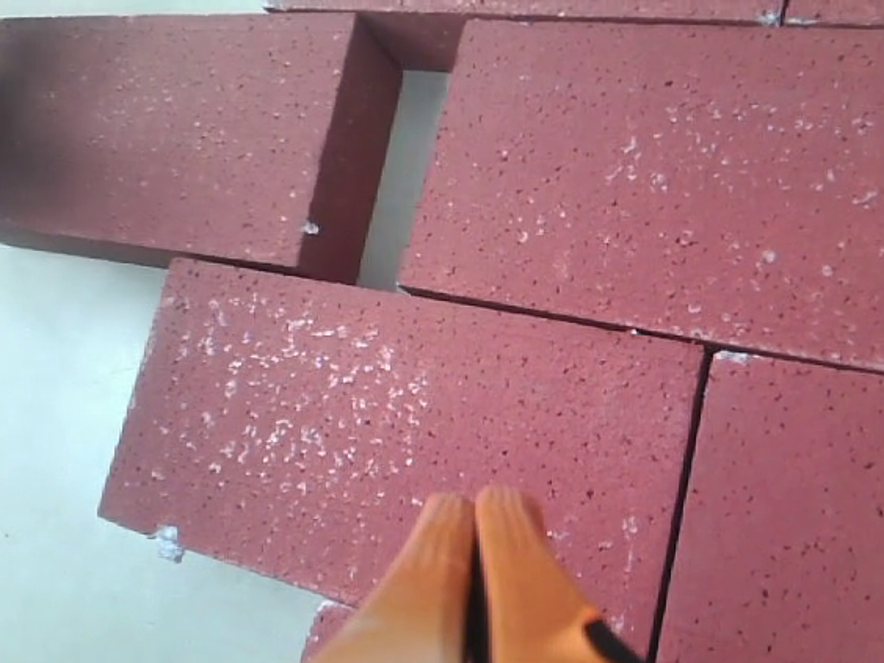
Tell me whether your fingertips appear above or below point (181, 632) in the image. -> above
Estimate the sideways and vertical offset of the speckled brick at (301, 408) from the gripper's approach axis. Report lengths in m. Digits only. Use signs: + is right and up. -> (-0.071, -0.064)
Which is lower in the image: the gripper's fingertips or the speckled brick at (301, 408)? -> the gripper's fingertips
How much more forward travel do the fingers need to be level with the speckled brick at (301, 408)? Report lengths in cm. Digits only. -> 18.7
